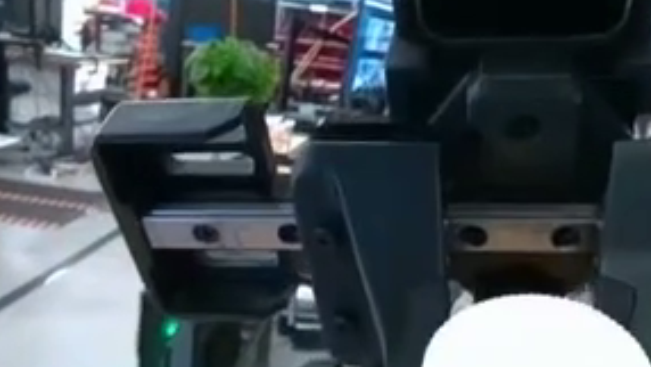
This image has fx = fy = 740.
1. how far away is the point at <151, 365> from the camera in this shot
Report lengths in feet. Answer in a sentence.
The image puts the point at <151, 365> at a depth of 6.8 feet.
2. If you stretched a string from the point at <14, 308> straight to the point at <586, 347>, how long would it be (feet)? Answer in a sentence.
The distance from the point at <14, 308> to the point at <586, 347> is 11.2 feet.
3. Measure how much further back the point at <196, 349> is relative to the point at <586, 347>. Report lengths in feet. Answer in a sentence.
In this image, the point at <196, 349> is behind the point at <586, 347> by roughly 6.2 feet.
